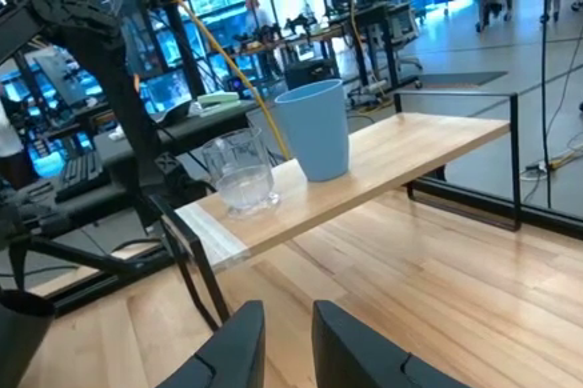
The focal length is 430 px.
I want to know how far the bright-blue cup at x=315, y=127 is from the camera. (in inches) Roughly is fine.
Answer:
It's 19 in away.
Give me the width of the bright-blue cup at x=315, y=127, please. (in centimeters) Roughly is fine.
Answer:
Around 7 cm, I'd say.
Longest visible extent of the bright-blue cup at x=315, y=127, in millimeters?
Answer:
Somewhere around 115 mm.
